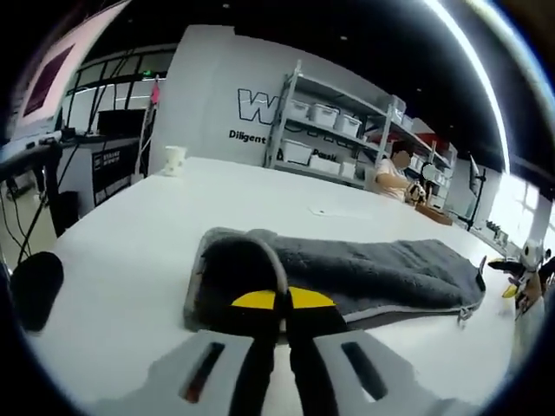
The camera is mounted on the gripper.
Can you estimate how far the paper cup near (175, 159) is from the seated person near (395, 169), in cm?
Approx. 168.3 centimetres.
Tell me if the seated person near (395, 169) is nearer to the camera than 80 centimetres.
No.
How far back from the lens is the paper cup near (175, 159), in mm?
Approx. 443 millimetres.
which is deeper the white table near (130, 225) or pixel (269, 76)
Pixel (269, 76).
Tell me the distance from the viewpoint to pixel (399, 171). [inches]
Approx. 57.5 inches.
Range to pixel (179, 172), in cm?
Approx. 47.3 centimetres.
